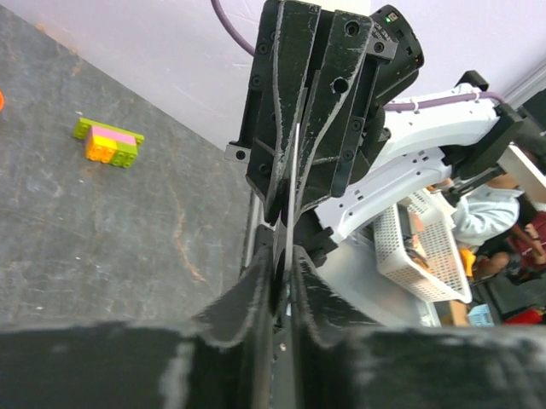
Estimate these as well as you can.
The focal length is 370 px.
how far away is the spot at (87, 318) from the camera in this shot
(in inches)
Answer:
15.8 inches
the depth at the spot at (174, 50), in inches?
Answer:
27.5 inches
Which is further into the scene, the spot at (479, 203) or the spot at (25, 287)?
Answer:
The spot at (479, 203)
Which is more close to camera, the spot at (115, 96) or the spot at (449, 105)?
Answer:
The spot at (449, 105)
